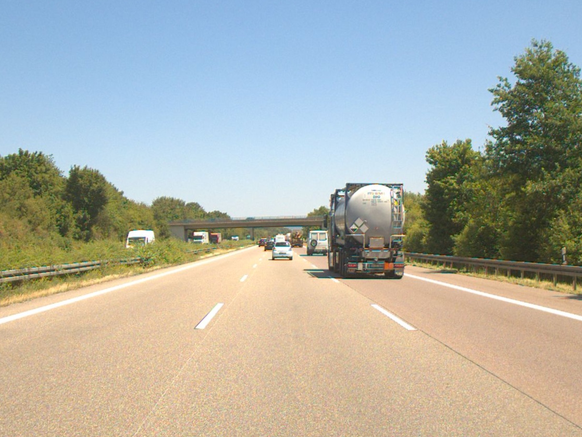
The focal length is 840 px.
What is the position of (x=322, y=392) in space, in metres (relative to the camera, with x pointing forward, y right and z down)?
(8.59, 0.33, 1.70)

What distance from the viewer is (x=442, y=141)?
213ft

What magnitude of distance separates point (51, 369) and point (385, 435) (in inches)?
195

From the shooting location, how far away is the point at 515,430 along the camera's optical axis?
6842 mm

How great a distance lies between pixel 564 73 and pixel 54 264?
2762cm

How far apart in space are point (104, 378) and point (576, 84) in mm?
37845

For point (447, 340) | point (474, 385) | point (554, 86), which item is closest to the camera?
point (474, 385)

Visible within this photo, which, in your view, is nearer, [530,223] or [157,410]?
[157,410]

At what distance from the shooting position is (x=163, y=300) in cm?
2186

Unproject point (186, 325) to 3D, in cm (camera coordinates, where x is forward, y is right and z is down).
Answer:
(1528, -190, 185)

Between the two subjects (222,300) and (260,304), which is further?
(222,300)

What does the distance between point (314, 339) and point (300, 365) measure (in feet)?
8.80

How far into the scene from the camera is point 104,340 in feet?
42.2

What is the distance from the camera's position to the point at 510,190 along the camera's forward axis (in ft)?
141

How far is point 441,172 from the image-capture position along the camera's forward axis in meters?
63.6

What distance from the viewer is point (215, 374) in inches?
377

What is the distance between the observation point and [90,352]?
37.9 feet

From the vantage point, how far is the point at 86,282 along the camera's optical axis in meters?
30.5

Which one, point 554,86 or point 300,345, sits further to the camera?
point 554,86

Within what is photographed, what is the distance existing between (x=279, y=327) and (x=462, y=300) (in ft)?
27.9

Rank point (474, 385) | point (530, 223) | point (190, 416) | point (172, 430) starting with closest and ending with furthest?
point (172, 430)
point (190, 416)
point (474, 385)
point (530, 223)

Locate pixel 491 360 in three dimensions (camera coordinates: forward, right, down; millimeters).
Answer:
(10898, 2599, 1754)

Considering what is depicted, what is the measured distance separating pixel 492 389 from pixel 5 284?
17.9 meters
